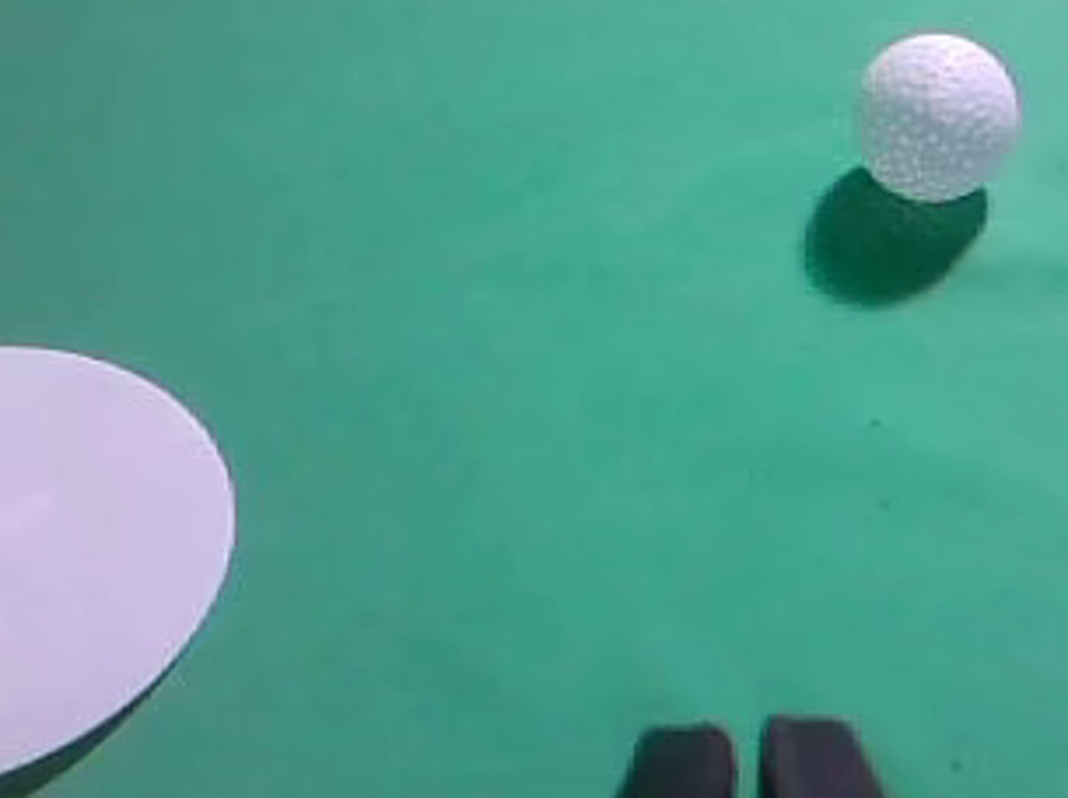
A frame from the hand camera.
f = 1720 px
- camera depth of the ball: 16 inches
